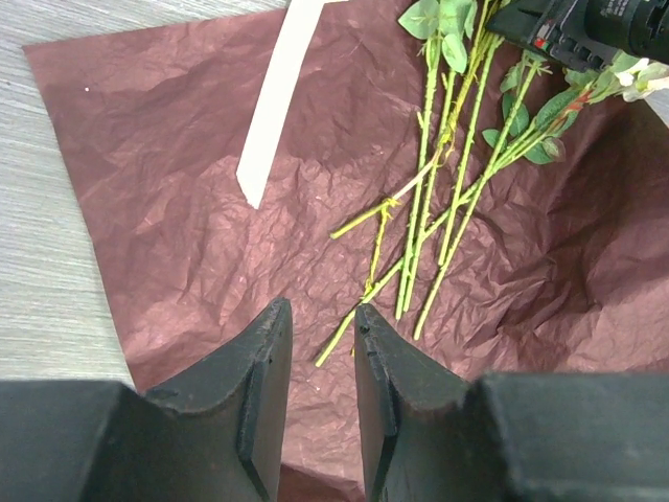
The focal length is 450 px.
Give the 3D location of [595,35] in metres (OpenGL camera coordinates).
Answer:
(0.189, 0.157, -0.328)

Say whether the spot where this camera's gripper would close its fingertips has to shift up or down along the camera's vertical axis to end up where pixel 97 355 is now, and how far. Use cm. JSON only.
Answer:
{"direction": "down", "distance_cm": 6.2}

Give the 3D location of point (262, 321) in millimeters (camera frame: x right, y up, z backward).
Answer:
(-19, -18, -118)

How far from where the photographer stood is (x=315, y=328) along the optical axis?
398mm

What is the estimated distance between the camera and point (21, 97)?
0.307 metres

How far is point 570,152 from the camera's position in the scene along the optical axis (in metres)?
0.468

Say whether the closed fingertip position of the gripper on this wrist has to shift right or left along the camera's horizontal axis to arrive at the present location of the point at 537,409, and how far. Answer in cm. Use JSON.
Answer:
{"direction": "right", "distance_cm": 1.9}

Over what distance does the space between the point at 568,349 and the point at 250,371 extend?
41.9 cm

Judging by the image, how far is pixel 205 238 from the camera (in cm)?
35.5

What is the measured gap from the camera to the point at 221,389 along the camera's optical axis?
0.074 metres

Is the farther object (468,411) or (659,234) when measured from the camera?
(659,234)

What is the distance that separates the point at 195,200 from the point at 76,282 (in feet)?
0.353

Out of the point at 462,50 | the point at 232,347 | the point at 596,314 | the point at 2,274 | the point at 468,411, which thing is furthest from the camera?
the point at 596,314

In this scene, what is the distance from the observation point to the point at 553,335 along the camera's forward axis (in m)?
0.433

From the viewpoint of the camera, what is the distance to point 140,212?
33.5 cm

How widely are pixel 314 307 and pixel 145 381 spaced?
146 mm

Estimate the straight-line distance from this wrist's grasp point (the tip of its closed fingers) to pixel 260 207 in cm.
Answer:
22.9

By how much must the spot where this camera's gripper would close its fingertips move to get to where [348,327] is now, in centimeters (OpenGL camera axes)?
(1.7, -5.1, -25.9)

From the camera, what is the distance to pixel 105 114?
1.064ft

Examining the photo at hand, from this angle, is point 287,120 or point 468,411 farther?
point 287,120

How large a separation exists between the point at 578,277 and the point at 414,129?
0.685ft

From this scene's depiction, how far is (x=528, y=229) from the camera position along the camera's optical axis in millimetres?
462

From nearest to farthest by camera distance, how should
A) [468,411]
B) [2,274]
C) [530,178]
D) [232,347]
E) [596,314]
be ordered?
[468,411], [232,347], [2,274], [596,314], [530,178]

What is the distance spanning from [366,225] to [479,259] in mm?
126

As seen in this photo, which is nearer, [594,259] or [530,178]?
[594,259]

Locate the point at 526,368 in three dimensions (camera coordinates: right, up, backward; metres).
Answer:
(0.190, -0.117, -0.448)

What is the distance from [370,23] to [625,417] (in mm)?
408
